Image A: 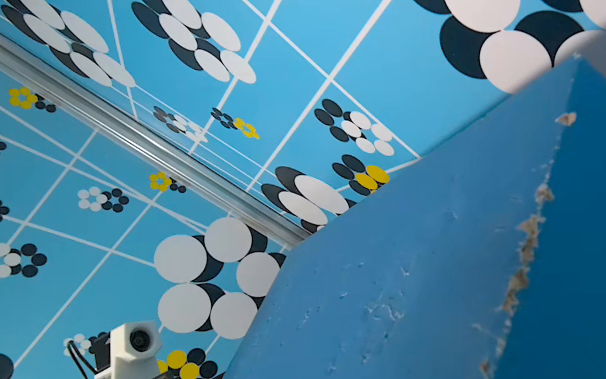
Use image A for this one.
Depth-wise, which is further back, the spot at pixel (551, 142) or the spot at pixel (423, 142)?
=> the spot at pixel (423, 142)
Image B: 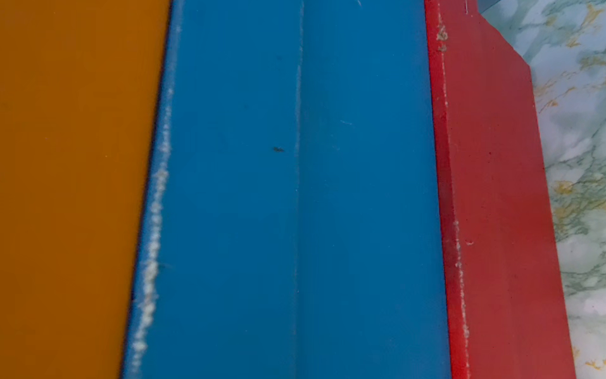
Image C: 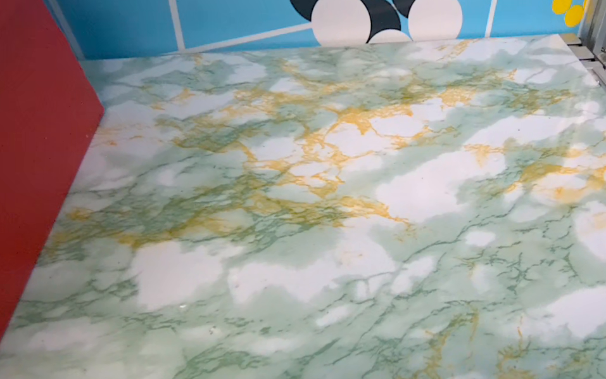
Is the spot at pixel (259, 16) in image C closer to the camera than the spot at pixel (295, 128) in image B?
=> no
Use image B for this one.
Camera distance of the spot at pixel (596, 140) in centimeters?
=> 23.8 cm
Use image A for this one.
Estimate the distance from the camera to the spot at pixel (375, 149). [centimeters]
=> 48.3 cm
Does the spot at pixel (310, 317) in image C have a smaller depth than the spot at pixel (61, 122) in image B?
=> no
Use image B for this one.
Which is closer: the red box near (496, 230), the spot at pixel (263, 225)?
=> the spot at pixel (263, 225)
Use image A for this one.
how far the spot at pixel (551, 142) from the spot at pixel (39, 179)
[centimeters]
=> 80.2 cm
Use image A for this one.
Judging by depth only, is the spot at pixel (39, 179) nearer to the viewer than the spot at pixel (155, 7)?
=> no
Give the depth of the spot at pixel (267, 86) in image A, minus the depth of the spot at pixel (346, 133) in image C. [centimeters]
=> 19.4 cm
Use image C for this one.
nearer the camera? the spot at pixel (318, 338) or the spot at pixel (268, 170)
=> the spot at pixel (318, 338)
